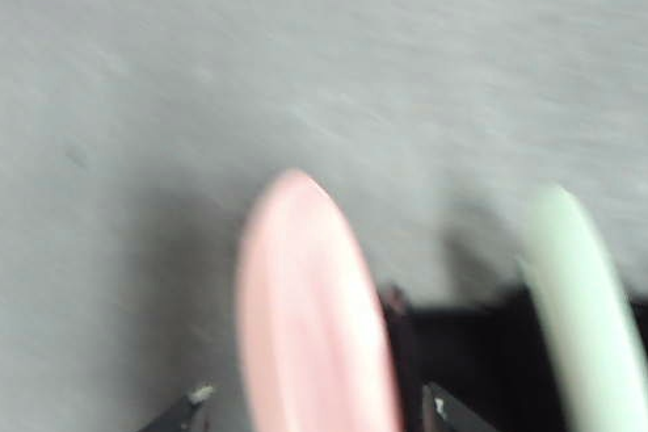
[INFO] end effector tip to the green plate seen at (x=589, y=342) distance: 7 inches
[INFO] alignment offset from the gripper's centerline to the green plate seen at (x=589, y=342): 5 inches right, 2 inches down
